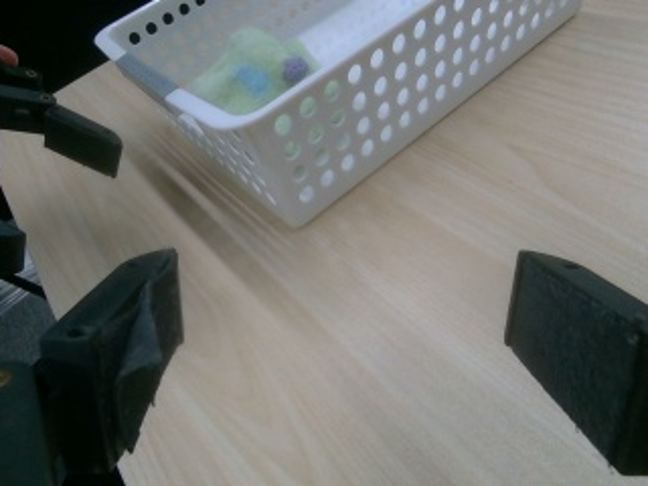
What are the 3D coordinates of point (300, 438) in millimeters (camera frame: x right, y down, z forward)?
(-10, 80, 180)

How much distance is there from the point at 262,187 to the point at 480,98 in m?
0.15

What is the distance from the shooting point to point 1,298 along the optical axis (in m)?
1.19

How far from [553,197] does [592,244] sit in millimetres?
32

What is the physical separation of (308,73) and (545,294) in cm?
23.0

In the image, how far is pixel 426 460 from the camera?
0.17 m

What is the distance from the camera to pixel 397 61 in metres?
0.22

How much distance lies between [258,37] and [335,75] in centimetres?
11.4

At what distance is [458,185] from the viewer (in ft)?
0.80

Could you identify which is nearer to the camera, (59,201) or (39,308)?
(59,201)

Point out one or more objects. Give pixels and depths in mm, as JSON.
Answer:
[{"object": "basket", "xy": [401, 102], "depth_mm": 244}]

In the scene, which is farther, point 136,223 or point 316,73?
point 136,223

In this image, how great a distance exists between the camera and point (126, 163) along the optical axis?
342 millimetres

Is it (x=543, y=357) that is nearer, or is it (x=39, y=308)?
(x=543, y=357)

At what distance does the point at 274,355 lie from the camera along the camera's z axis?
20.7 centimetres

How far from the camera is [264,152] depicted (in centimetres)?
20.1

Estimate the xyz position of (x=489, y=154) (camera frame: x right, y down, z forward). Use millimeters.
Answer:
(93, -50, 253)

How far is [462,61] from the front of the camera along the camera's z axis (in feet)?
0.84
